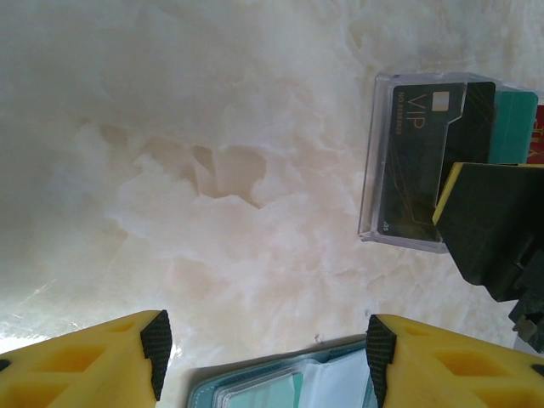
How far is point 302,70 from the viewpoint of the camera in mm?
169

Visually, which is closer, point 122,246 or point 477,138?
point 122,246

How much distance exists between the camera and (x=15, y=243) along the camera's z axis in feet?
0.358

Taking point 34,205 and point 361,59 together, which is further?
point 361,59

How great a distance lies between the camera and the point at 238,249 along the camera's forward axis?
165mm

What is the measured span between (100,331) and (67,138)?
7.0 centimetres

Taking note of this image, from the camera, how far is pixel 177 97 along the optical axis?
133 mm

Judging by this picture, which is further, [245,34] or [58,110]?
[245,34]

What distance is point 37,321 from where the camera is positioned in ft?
0.385

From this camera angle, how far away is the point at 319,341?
217mm

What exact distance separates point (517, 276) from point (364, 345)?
128 millimetres

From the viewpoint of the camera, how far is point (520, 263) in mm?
138

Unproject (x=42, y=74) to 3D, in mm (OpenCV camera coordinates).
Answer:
(-71, -42, 106)

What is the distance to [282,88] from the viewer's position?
0.164 meters

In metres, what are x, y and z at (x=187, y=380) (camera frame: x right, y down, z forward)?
(-0.038, 0.084, 0.160)

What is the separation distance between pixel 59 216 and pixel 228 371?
11.4 cm

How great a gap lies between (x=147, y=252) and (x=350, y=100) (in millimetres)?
139

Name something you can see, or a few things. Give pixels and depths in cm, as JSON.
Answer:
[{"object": "holder", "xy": [280, 392], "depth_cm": 18.6}]
